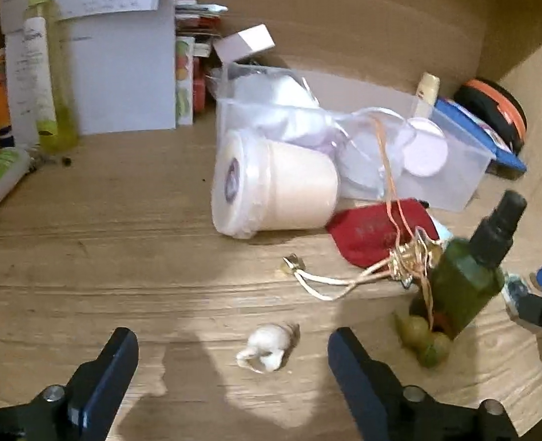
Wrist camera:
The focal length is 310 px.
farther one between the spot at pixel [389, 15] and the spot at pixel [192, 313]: The spot at pixel [389, 15]
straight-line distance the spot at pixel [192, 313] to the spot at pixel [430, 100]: 499 millimetres
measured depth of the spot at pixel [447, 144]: 222 millimetres
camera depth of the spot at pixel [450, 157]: 231 millimetres
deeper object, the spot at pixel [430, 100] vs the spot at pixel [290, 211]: The spot at pixel [430, 100]
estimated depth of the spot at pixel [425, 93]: 440 millimetres
